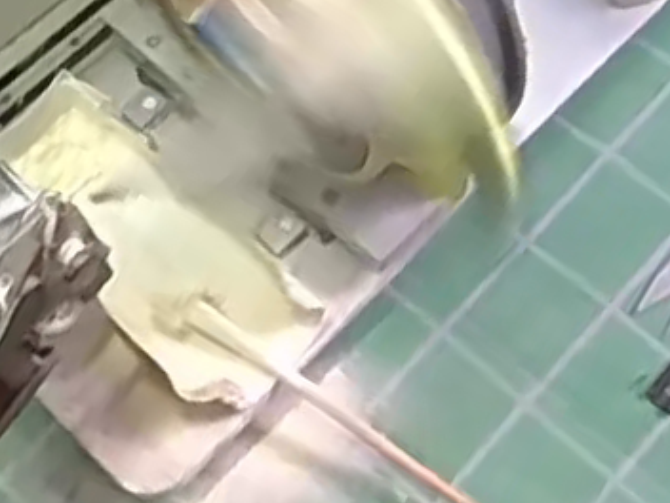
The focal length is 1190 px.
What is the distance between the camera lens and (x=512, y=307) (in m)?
0.427

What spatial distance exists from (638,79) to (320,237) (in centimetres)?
14.8

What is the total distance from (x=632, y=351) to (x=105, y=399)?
0.598 feet

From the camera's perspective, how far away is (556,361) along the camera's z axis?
0.421m

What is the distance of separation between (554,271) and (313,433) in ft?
0.342

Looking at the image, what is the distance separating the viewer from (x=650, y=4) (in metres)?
0.449

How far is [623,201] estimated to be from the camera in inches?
17.53

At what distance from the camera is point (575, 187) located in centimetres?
44.7

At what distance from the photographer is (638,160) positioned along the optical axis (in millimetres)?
451

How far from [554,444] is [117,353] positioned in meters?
0.151

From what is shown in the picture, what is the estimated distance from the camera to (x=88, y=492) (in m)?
0.412

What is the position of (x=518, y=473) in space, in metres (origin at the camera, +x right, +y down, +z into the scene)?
(0.062, 0.075, 0.411)

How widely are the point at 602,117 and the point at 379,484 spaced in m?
0.166

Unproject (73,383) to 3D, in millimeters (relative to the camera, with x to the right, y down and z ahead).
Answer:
(-87, 43, 397)

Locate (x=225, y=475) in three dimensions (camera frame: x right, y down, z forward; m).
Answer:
(-0.038, 0.076, 0.414)

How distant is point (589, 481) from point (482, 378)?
0.159ft

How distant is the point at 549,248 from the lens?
0.437 metres

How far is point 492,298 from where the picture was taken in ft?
1.404
